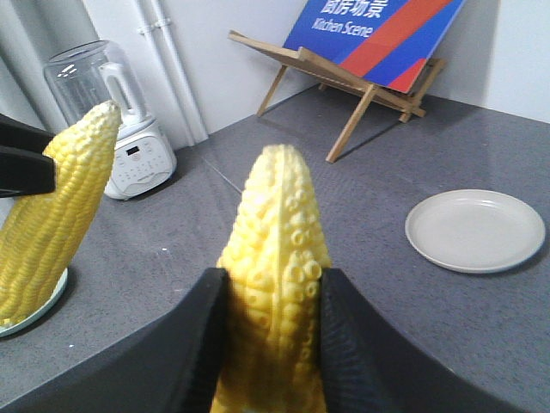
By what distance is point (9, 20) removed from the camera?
96.1 centimetres

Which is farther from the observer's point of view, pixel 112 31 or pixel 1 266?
pixel 112 31

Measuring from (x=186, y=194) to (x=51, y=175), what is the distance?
0.795 m

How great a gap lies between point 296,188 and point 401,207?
0.721 m

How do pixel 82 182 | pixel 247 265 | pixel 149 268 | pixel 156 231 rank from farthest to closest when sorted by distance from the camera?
1. pixel 156 231
2. pixel 149 268
3. pixel 82 182
4. pixel 247 265

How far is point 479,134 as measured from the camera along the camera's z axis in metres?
0.940

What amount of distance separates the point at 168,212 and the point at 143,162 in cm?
14.7

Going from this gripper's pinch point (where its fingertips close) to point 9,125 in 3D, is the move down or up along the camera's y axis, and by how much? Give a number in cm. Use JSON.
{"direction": "up", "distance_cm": 7.1}

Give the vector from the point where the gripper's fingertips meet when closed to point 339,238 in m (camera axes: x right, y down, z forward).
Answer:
(0.117, 0.052, 0.647)

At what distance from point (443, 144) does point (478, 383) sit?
0.567 metres

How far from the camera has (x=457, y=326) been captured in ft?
1.853

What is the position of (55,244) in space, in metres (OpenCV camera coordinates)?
(-0.138, 0.032, 0.268)

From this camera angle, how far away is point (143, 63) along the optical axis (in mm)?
1151

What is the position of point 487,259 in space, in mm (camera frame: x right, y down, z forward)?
(316, 98, 637)

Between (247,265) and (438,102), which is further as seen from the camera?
(438,102)

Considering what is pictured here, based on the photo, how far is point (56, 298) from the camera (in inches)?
31.03

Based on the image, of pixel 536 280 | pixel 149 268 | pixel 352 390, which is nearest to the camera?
pixel 352 390

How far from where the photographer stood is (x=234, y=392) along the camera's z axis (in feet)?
0.353

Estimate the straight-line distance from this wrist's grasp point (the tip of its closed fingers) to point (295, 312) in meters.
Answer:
0.017

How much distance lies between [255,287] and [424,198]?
0.752m

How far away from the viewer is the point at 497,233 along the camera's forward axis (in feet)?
2.215

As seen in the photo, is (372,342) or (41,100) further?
(41,100)

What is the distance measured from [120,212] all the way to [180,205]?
6.31 inches

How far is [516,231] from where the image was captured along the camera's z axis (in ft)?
2.181

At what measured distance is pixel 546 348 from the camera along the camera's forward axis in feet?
1.675

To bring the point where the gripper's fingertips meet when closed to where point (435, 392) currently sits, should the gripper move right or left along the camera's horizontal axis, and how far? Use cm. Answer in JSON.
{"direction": "right", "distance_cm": 2.4}

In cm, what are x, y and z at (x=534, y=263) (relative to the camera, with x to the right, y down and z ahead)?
(37.3, 10.1, 61.6)
